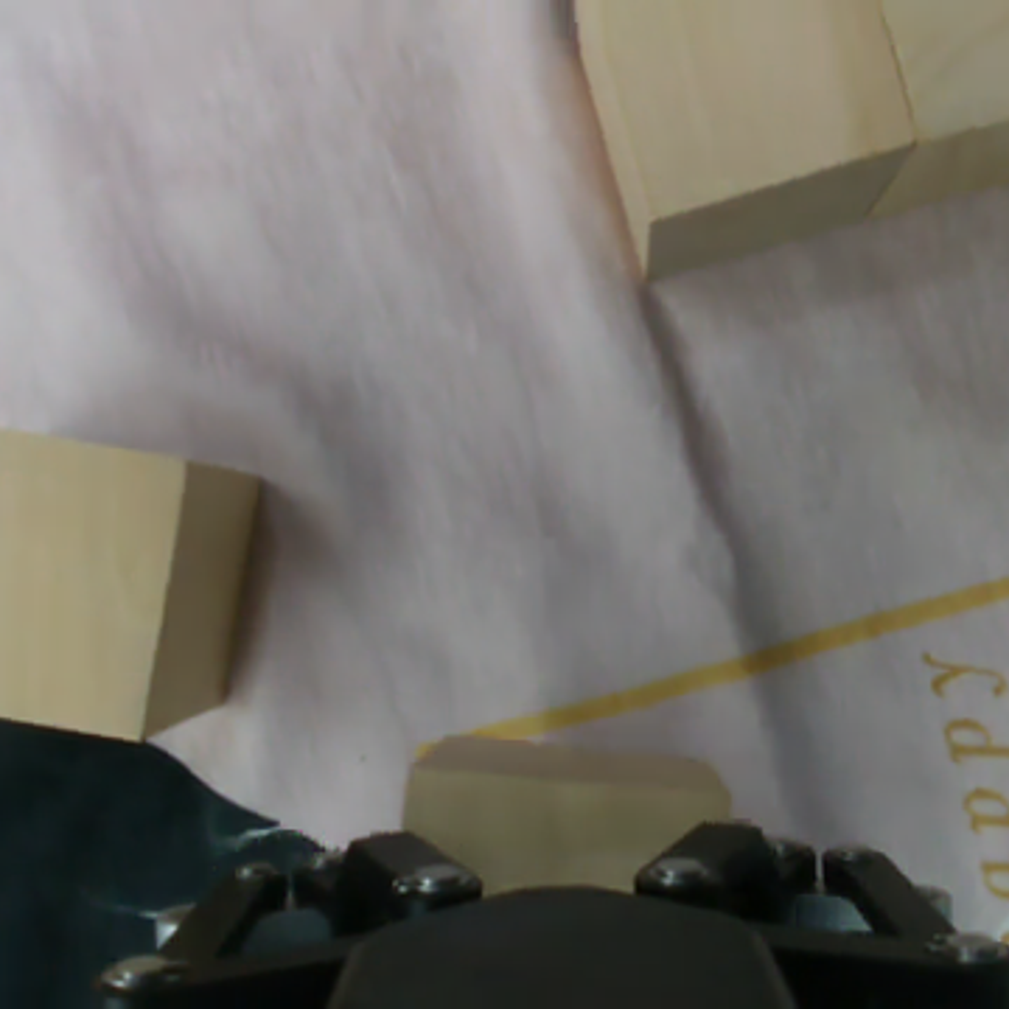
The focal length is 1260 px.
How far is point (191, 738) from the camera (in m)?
0.323
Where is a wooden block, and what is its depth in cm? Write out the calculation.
Pixel: (57, 629)
Edges: (42, 725), (91, 446)
Size in pixels = √((91 - 42)² + (725 - 446)²) = 283 px
Physical size ≈ 5.9 cm
Distance = focal length × physical size / size in pixels = 1260 × 5.9 / 283 = 26.3 cm
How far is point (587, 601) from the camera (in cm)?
32.1
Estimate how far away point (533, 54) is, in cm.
32.6
